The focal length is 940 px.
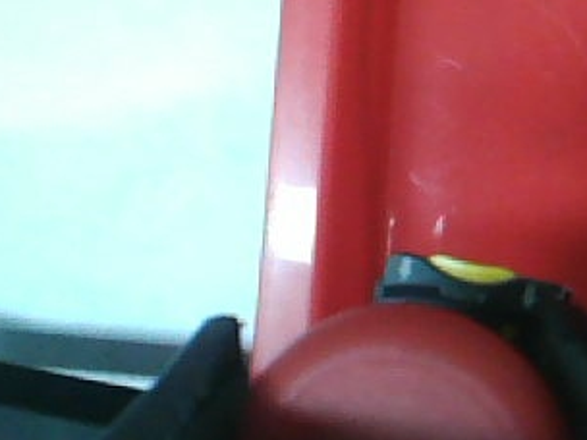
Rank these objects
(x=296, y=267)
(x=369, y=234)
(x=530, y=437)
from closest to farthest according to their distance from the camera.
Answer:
1. (x=530, y=437)
2. (x=296, y=267)
3. (x=369, y=234)

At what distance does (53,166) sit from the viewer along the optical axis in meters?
0.26

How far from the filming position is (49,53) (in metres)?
0.26

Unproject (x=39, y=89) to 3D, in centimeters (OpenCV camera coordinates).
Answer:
(-6.7, -3.5, 25.9)

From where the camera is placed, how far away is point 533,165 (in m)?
0.23

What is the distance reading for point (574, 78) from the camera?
0.23 metres

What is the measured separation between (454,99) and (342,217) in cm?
4.3

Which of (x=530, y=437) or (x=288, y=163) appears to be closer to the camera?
(x=530, y=437)

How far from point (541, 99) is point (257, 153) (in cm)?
7.4

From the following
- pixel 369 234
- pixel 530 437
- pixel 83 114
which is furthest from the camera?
pixel 83 114

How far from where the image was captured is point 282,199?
21.6 cm

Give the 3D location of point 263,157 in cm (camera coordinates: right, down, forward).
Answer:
(-0.8, -1.6, 24.7)

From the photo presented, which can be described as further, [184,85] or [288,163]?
[184,85]

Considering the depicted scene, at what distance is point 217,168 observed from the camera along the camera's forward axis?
0.819 feet

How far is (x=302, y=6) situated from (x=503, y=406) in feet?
0.47

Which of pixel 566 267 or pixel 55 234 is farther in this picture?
pixel 55 234

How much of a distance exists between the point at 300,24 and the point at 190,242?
2.65 inches

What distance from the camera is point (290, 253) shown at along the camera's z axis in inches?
8.48

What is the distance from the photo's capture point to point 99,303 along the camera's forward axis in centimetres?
25.4

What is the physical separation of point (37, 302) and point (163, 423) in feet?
0.57

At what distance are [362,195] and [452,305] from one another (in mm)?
124

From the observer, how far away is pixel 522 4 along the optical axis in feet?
0.76

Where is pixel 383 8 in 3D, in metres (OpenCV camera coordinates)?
(0.022, -0.053, 0.234)
